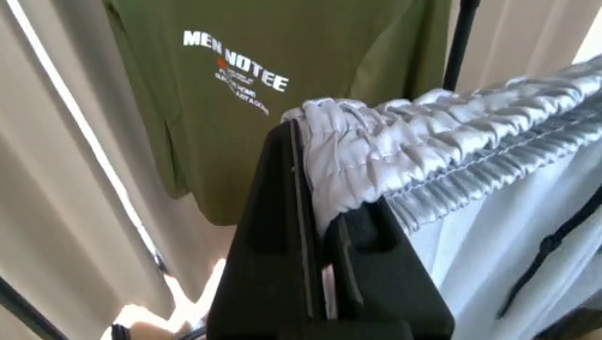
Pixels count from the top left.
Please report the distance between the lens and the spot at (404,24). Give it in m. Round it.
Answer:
around 0.26 m
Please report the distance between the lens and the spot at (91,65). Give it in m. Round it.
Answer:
around 0.49 m
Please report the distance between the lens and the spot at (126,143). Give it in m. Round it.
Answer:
around 0.59 m
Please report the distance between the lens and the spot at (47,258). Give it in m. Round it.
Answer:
around 0.71 m
